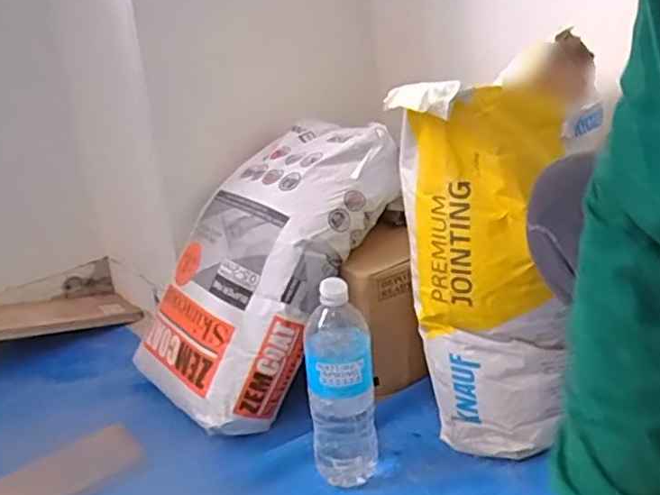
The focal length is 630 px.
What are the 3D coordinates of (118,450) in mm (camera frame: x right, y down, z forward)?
(-289, 277, 871)

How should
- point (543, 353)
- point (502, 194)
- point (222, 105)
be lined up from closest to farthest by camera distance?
point (502, 194) < point (543, 353) < point (222, 105)

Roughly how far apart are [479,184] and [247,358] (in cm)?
37.7

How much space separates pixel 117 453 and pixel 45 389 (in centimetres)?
24.3

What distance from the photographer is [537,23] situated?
3.712 ft

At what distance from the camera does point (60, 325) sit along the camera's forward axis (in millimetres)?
1151

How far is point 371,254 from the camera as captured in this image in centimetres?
90.0

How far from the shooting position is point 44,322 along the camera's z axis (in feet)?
3.733

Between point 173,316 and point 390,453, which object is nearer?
point 390,453

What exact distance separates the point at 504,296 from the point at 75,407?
0.668 meters

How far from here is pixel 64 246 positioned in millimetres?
1193

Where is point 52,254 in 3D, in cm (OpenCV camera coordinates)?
(-52.2, 1.3, 118.7)

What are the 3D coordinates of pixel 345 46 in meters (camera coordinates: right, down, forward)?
(0.027, -0.339, 1.052)

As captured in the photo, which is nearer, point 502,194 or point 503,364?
point 502,194

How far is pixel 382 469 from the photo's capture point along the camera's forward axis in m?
0.802

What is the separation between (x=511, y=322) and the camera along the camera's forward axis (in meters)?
0.754

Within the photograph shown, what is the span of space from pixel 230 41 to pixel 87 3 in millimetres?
284

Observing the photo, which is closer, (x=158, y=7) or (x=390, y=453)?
(x=158, y=7)

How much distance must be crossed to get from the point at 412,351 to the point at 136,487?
0.411 meters

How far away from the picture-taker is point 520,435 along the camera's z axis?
78.0 cm

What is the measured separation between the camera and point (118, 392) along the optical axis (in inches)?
40.01

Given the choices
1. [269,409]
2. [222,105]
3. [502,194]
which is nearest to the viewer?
[502,194]

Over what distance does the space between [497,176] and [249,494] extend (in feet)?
1.553
